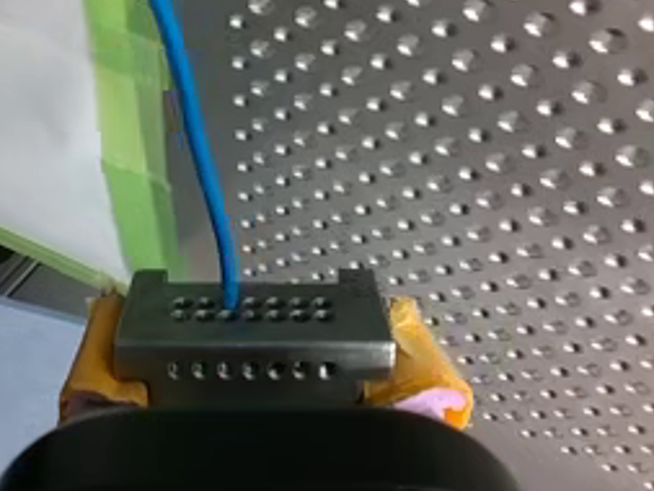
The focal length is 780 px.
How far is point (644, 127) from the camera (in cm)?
25.2
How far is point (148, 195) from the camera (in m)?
0.424
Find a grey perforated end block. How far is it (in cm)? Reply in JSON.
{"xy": [285, 352], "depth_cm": 11.4}
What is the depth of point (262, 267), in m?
0.419
